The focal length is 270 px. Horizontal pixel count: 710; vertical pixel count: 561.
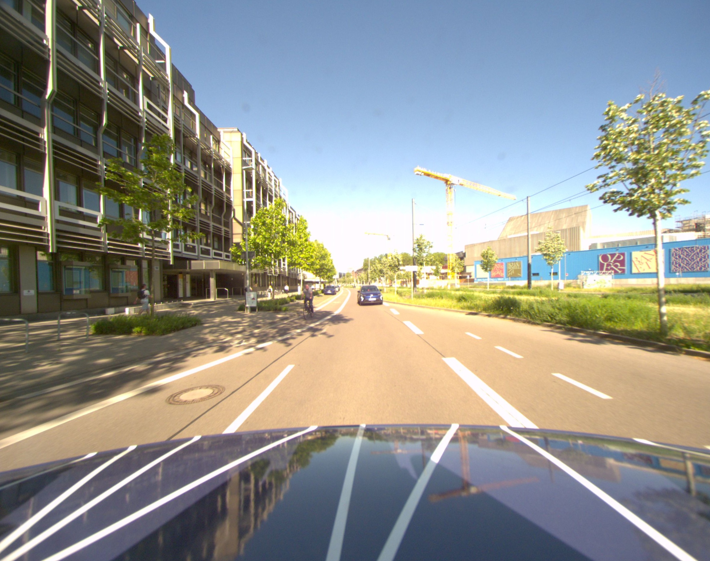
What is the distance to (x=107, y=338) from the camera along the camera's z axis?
9.69m

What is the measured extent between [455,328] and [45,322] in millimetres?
18383

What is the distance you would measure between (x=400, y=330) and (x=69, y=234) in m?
17.2

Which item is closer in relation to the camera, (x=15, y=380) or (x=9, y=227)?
(x=15, y=380)

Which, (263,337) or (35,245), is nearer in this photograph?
(263,337)

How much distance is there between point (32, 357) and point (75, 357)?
3.18ft

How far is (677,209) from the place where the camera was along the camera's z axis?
20.4 feet

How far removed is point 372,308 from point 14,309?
57.6 ft

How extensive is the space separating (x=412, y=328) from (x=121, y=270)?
1745cm

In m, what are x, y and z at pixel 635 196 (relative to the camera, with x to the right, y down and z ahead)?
(6.55, -1.94, 6.27)

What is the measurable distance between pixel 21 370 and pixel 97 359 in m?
1.21

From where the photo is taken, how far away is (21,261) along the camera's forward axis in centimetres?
1241

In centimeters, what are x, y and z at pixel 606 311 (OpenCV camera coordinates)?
(767, 96, 812)

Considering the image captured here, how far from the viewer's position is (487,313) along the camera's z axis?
488 inches

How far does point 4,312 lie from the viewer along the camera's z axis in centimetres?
1174

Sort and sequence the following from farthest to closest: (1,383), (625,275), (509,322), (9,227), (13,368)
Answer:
1. (625,275)
2. (9,227)
3. (509,322)
4. (13,368)
5. (1,383)

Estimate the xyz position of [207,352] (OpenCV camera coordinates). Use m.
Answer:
(-4.16, 2.04, 7.86)

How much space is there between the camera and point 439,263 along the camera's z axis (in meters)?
55.5

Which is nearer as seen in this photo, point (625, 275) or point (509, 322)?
point (509, 322)

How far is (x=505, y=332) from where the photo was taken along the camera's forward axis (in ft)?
28.5

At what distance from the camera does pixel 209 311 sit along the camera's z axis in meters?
18.0

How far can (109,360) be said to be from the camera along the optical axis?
7036 millimetres

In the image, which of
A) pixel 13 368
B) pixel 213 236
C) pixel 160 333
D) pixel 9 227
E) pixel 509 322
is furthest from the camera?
pixel 213 236
